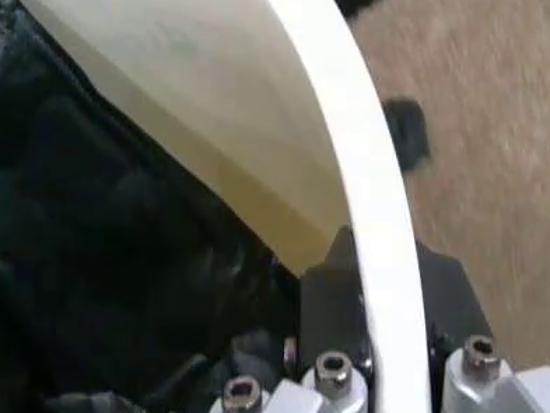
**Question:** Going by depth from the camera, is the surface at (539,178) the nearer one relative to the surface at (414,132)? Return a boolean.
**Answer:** True

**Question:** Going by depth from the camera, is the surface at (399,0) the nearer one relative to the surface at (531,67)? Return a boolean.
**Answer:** False

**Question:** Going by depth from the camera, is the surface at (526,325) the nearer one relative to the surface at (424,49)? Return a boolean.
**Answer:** True

